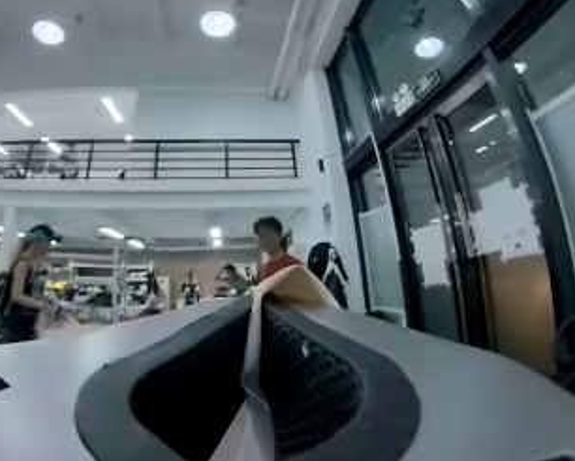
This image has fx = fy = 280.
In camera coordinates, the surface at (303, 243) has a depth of 5.35 m.
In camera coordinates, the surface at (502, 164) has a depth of 1.75 m.
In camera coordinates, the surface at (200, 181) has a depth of 4.47 m.
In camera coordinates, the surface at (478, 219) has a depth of 2.03 m.
